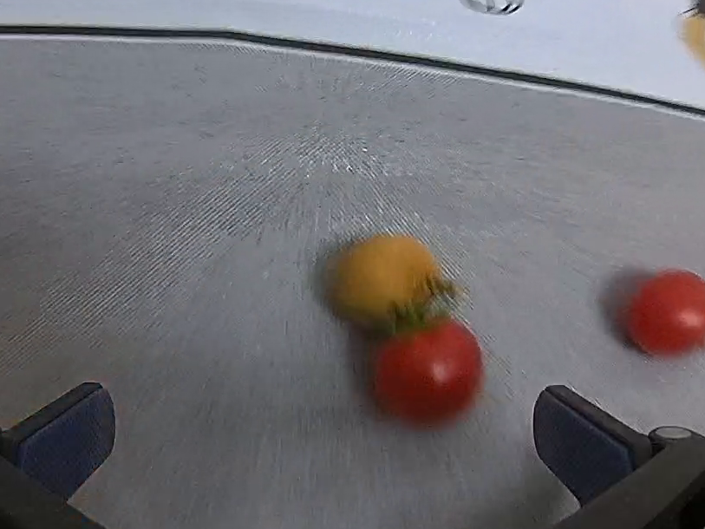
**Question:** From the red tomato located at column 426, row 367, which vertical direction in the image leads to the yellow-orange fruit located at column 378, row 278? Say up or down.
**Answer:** Up.

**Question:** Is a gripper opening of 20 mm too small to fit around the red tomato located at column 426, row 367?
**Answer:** Yes.

